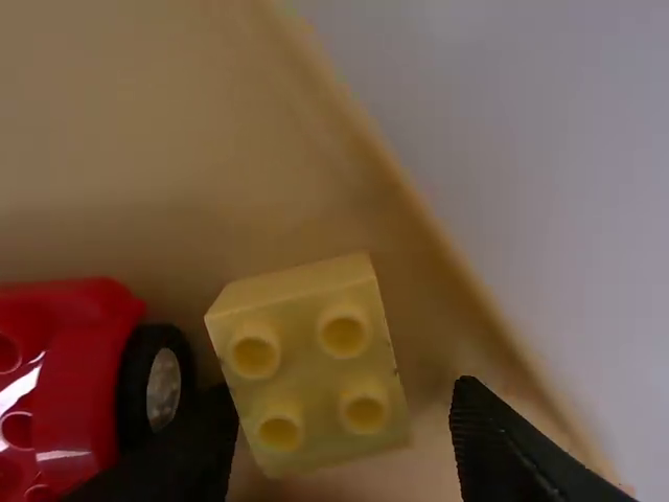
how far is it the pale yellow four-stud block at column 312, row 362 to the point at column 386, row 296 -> 2.7 centimetres
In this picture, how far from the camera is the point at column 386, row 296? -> 9.4 centimetres
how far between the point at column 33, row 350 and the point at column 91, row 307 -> 1.1 centimetres
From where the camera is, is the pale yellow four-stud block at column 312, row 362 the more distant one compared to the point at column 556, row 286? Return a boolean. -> False
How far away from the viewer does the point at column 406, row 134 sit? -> 8.6 centimetres
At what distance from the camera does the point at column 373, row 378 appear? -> 7.7 centimetres
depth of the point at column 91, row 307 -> 7.8 centimetres
